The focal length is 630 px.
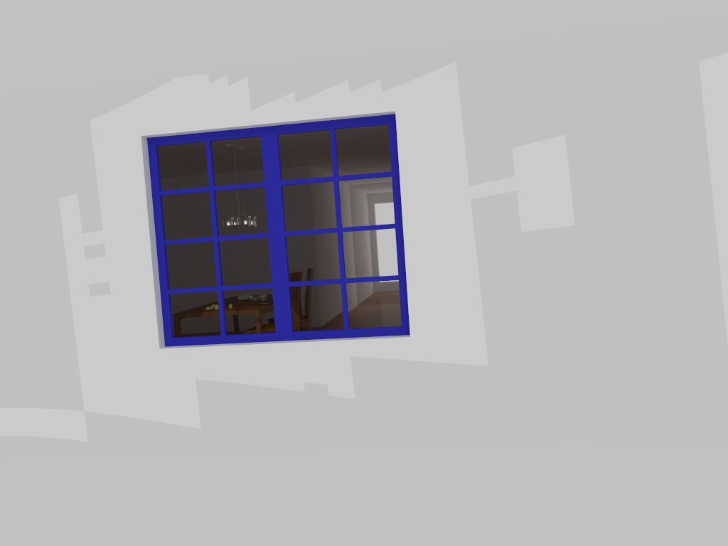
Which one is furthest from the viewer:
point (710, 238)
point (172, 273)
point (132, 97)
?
point (172, 273)

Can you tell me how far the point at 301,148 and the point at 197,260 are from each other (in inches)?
120

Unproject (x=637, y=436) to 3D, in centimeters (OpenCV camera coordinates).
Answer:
(168, 100, 388)

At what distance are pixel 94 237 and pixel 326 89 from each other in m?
1.86

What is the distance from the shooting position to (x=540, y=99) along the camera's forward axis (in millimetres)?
3835

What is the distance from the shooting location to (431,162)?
3948 millimetres

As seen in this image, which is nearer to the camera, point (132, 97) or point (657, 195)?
point (657, 195)

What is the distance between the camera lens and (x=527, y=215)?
12.8 ft

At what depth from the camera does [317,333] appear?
420cm

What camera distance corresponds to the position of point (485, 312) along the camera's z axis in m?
3.96

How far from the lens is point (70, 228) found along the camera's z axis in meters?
4.30

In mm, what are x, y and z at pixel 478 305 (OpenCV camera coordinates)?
(721, 203, 3961)

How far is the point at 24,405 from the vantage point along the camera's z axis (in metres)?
4.43

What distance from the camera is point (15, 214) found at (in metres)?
4.35

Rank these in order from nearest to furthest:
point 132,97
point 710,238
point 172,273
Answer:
point 710,238
point 132,97
point 172,273

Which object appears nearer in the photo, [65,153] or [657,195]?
[657,195]

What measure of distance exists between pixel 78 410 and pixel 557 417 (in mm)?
3218

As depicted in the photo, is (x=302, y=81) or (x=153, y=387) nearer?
(x=302, y=81)

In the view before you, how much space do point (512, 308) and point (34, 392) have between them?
3.33m

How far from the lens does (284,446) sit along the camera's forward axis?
4.19 metres

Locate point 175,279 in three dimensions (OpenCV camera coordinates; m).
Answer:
(-2.91, 0.09, 9.71)

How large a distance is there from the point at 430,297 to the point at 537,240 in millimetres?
746

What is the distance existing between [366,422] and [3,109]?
10.7ft
